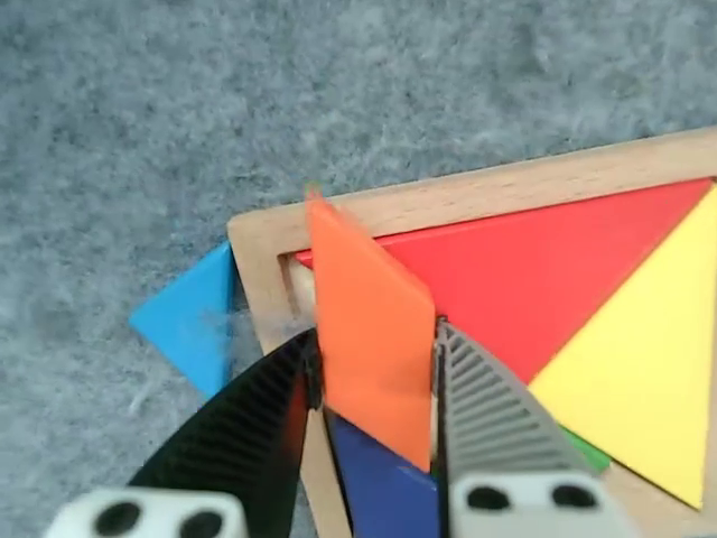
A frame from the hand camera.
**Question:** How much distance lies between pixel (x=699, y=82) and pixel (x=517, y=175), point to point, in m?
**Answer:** 0.047 meters

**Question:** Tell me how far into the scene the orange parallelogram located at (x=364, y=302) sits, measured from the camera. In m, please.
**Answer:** 0.114 meters

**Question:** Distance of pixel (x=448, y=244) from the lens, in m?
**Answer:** 0.119 meters

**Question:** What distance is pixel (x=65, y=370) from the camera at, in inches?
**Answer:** 5.6 inches

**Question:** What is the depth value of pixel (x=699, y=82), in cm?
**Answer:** 11.5 centimeters

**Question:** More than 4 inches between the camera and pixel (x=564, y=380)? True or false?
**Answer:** True

